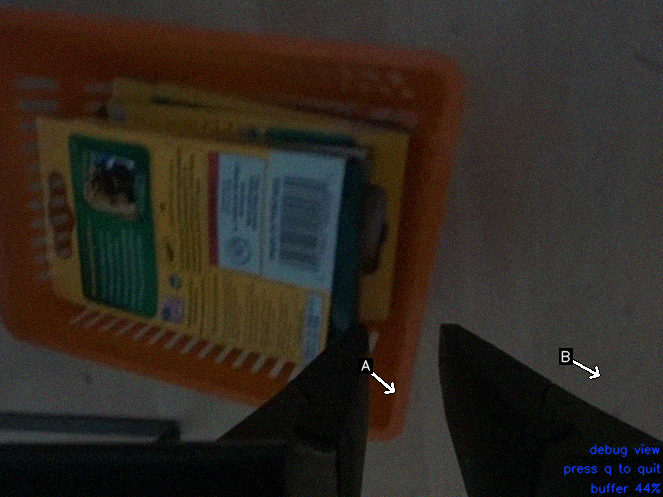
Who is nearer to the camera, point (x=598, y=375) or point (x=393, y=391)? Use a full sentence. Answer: Point (x=598, y=375) and point (x=393, y=391) differ in depth, and the closer of them is point (x=393, y=391).
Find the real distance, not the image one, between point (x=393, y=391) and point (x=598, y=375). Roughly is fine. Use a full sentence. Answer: A straight line from point (x=393, y=391) to point (x=598, y=375) would be 10 centimetres long.
